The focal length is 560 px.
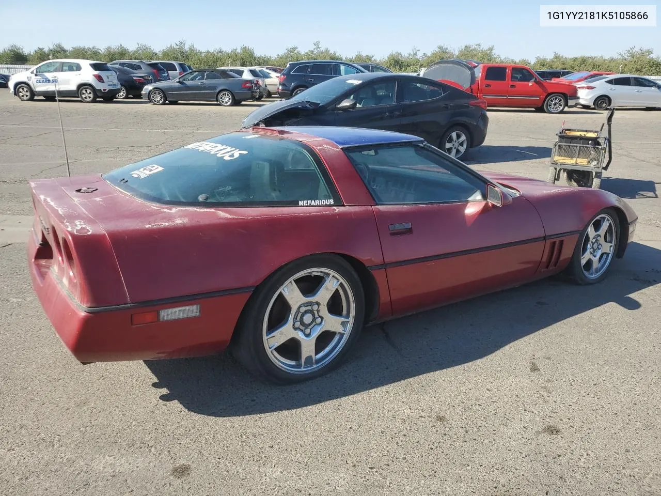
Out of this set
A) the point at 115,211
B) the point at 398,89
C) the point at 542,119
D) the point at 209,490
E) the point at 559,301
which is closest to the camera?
the point at 209,490

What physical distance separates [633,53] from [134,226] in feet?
214

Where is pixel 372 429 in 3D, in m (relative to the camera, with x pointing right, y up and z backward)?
(0.20, -0.87, -2.71)

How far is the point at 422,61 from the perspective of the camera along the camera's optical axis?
55.4 metres

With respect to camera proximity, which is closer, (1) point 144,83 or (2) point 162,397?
(2) point 162,397

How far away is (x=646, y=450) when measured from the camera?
8.53 ft

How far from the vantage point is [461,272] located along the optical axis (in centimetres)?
365

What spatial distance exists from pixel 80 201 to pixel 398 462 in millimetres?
2097

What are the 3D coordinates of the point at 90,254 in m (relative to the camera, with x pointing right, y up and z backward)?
(-1.06, -0.03, -2.50)

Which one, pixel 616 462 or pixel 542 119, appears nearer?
pixel 616 462

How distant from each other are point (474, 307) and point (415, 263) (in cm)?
102

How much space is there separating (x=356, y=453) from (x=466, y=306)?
1.94m

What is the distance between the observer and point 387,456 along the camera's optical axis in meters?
2.52

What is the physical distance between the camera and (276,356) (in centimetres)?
301

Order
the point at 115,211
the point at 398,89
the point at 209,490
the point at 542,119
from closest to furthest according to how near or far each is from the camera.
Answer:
the point at 209,490, the point at 115,211, the point at 398,89, the point at 542,119

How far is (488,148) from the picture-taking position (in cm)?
1215

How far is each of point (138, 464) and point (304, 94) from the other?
26.9ft

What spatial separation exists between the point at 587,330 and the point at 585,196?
3.87 feet

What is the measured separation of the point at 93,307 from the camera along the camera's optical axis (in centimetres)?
248

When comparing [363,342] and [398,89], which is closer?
[363,342]

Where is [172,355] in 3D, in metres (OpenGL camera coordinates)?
(-0.77, -0.52, -2.75)

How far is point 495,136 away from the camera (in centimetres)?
1394

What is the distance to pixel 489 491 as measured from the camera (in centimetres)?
234
